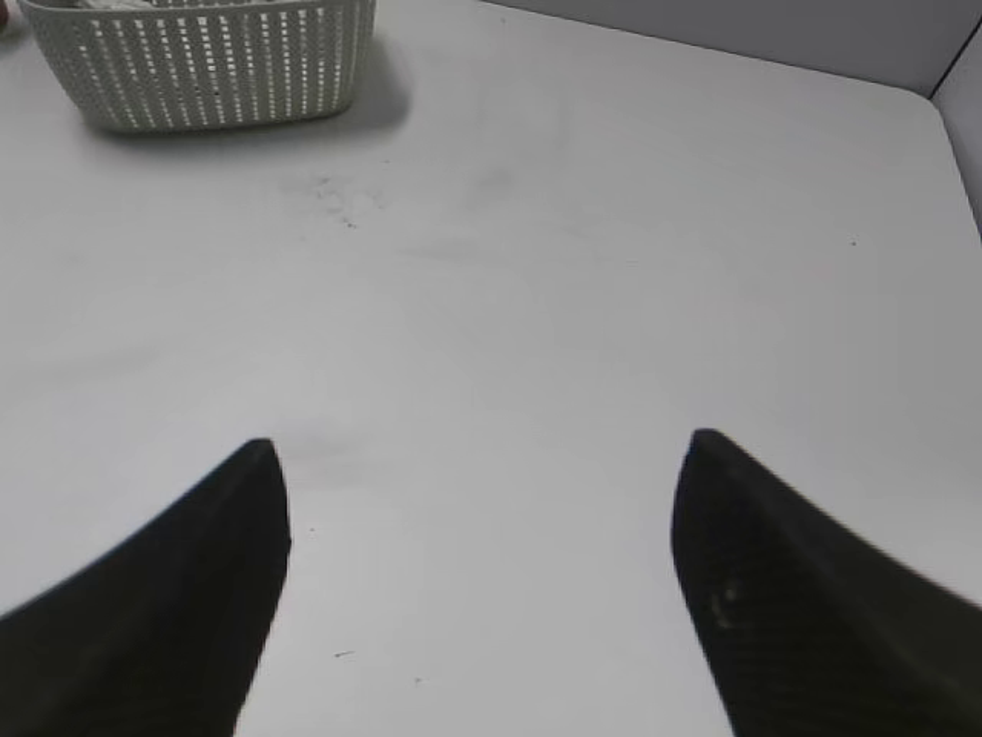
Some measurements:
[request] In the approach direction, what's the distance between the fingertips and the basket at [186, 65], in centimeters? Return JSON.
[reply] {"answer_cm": 37.1}
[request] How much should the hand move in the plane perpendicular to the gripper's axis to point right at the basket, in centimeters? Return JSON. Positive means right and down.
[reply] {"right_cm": -16.7, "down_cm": -3.6}
